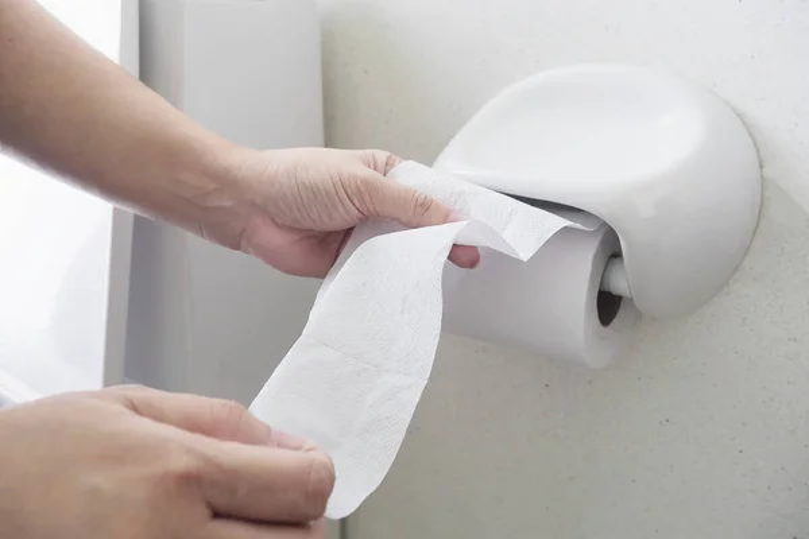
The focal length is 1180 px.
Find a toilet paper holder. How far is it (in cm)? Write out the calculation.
Location: (626, 173)
Edge pixels: (488, 103), (750, 237)
Span in pixels = sqrt((750 - 488)^2 + (237 - 103)^2) = 294 px
True span: about 16.0 cm
Distance from the camera = focal length * true span / span in pixels = 1180 * 16.0 / 294 = 64.2 cm
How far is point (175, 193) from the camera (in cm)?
68.5
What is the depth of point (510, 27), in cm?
72.7
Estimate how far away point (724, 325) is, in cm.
68.2
